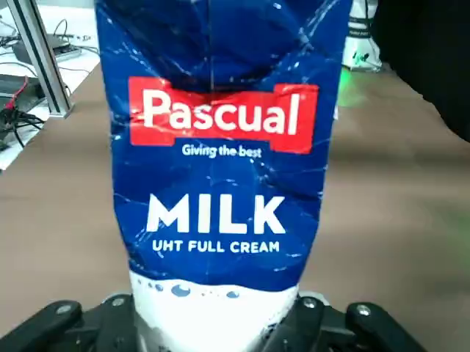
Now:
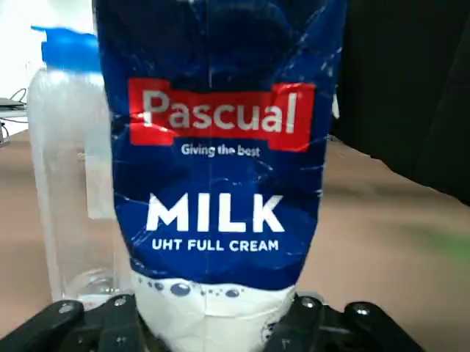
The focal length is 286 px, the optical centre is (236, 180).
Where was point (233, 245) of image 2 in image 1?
moved
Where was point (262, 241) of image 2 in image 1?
moved
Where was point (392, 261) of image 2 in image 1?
[408, 249]
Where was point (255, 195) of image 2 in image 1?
moved
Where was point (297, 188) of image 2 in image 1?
moved
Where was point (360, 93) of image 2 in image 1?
[429, 20]
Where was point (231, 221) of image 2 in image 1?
moved
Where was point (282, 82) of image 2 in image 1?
moved
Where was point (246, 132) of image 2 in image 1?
moved
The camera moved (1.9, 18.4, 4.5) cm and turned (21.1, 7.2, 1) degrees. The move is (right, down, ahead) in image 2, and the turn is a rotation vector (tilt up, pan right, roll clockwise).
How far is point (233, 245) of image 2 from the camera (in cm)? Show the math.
Same point in image 1: it moved, so can't triangulate
Estimated depth ≈ 8.2 cm
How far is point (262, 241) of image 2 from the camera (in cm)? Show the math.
Same point in image 1: it moved, so can't triangulate
Estimated depth ≈ 8.3 cm
